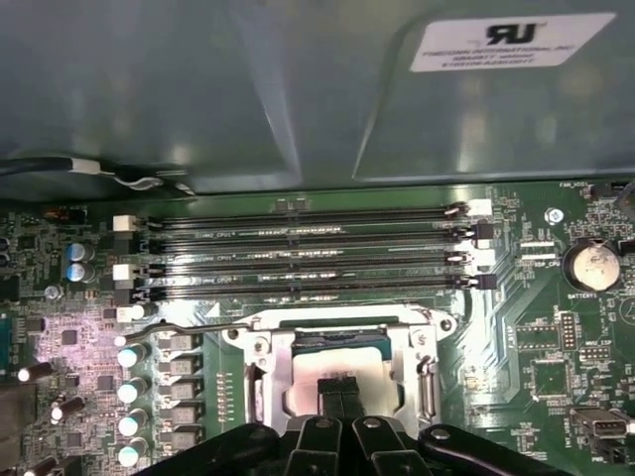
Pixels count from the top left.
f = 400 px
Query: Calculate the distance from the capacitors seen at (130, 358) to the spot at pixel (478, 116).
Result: around 0.161m
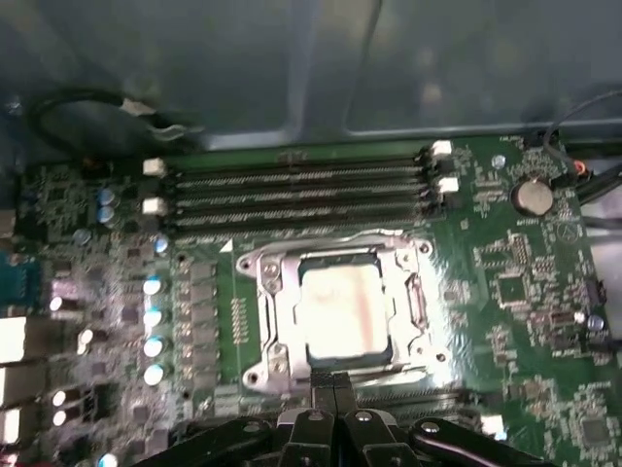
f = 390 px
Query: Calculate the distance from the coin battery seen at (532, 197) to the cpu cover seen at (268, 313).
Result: around 0.155m
